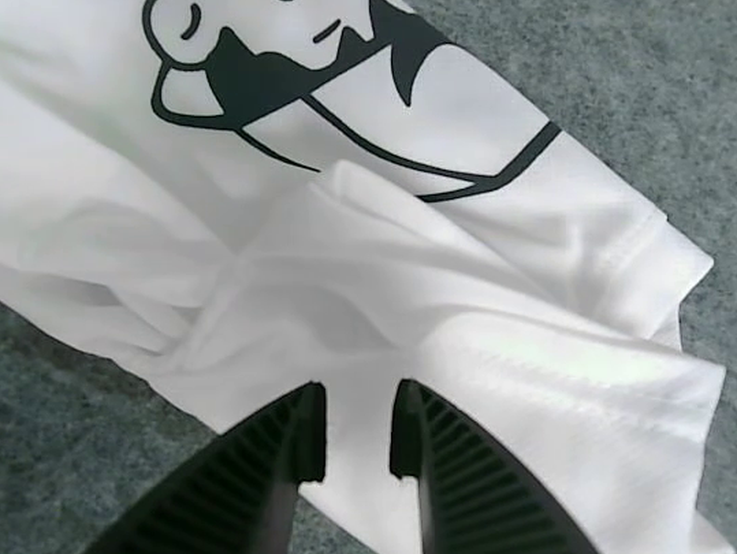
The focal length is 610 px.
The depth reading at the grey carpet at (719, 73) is 19.1 cm.
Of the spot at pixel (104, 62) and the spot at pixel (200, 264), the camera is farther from the spot at pixel (104, 62).
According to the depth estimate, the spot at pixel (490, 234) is 16.7 cm from the camera.
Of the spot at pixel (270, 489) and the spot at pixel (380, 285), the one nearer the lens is the spot at pixel (270, 489).
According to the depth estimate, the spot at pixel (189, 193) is 16.0 cm from the camera.
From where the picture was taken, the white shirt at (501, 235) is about 16.7 cm away.
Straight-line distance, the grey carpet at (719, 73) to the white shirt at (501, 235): 9.5 cm.
